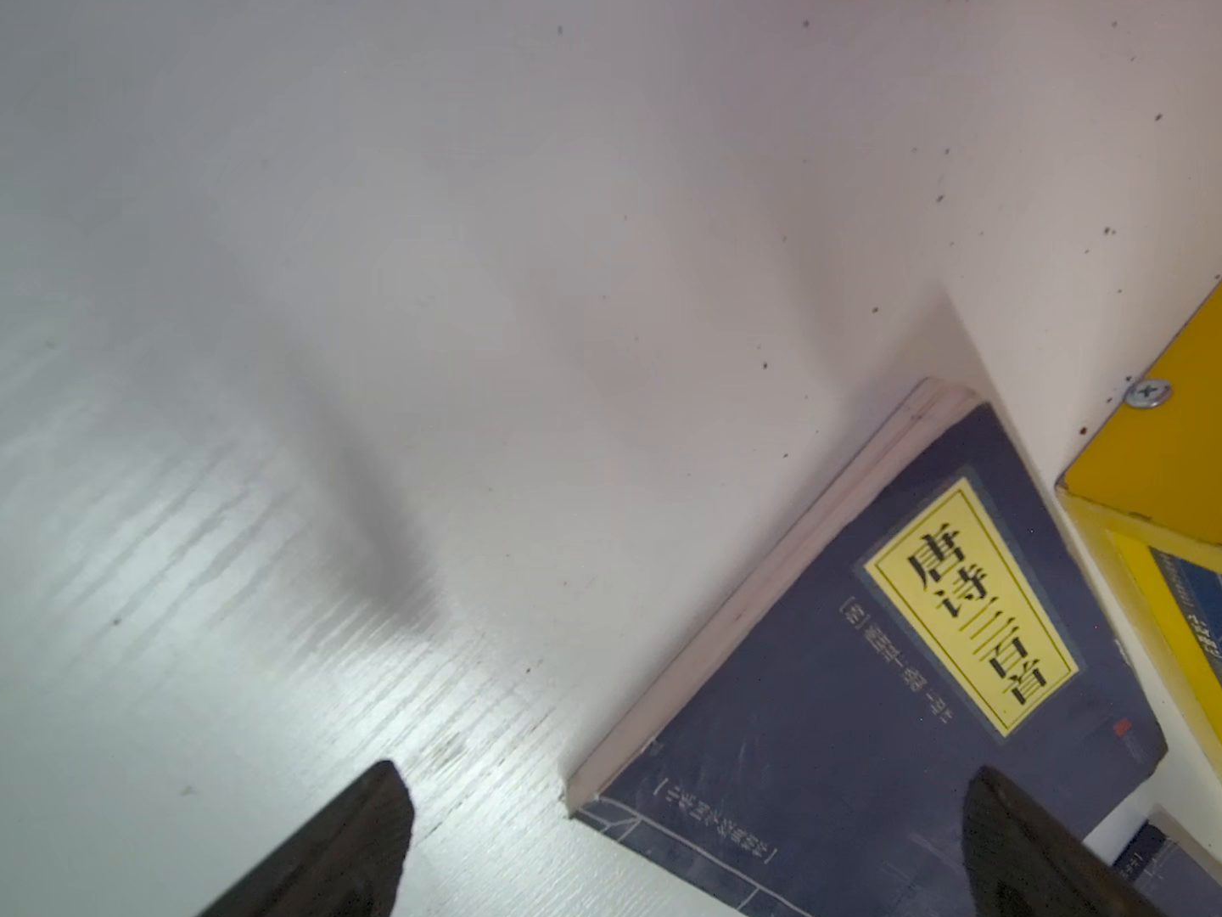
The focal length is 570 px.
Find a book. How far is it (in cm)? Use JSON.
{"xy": [910, 651], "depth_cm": 15.7}
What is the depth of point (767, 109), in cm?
11.6
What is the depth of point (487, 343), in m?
0.109
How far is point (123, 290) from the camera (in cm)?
8.9
